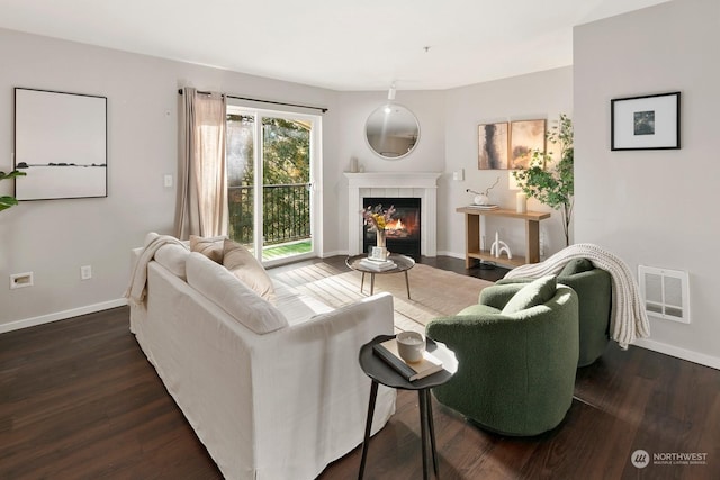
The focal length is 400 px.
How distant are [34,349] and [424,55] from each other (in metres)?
4.36

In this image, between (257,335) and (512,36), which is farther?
(512,36)

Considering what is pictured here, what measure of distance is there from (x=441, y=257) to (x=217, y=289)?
448 cm

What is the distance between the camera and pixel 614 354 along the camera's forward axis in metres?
2.93

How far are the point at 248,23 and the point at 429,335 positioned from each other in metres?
2.82

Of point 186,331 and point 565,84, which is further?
point 565,84

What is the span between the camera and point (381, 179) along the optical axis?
19.4 feet

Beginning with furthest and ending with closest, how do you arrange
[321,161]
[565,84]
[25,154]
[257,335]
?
1. [321,161]
2. [565,84]
3. [25,154]
4. [257,335]

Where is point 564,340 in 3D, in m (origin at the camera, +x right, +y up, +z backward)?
(1.01, -0.50, -1.99)

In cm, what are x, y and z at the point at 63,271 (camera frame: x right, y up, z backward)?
(-270, -29, -365)

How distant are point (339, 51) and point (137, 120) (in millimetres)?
2113

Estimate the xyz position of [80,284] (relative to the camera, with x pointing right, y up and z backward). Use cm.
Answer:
(-262, -42, -376)

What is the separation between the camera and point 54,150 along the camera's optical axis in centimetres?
348

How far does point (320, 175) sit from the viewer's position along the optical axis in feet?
19.3

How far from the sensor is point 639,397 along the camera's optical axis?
7.75 ft

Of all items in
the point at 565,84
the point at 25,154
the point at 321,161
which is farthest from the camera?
the point at 321,161

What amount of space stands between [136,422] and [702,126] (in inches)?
156

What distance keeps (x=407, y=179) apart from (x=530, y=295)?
13.2 feet

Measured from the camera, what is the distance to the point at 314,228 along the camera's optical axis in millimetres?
6055

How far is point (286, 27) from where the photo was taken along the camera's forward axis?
3342mm

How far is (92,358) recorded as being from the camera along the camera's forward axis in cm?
290

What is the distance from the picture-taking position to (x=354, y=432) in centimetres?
192
